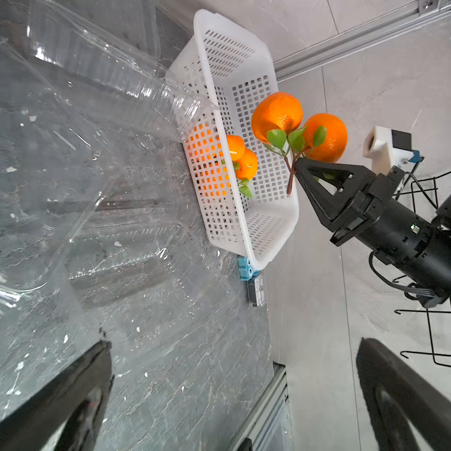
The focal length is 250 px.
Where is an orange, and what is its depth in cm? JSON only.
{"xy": [279, 111], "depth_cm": 30.3}
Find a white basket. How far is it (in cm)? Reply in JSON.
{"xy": [224, 63], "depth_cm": 45.7}
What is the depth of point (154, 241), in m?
0.352
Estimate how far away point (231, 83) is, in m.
0.531
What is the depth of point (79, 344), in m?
0.259
